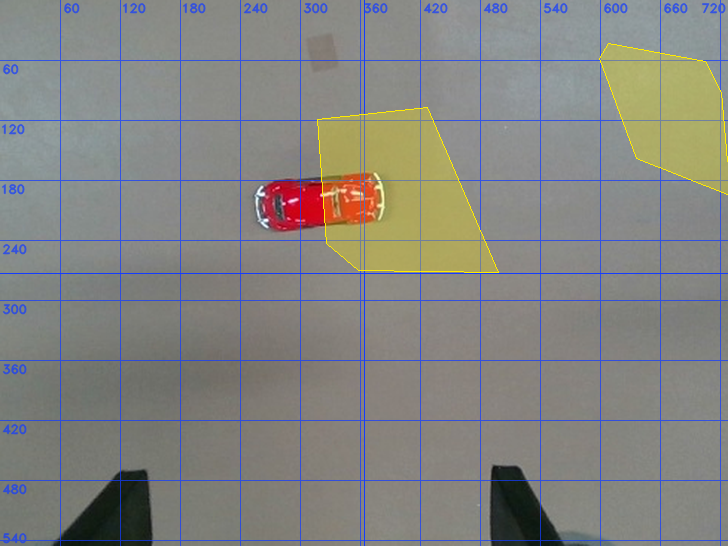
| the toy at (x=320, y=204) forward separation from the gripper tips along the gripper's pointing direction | 36 centimeters |
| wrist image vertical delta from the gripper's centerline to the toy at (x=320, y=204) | 8 centimeters up |
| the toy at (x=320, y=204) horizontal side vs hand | left |
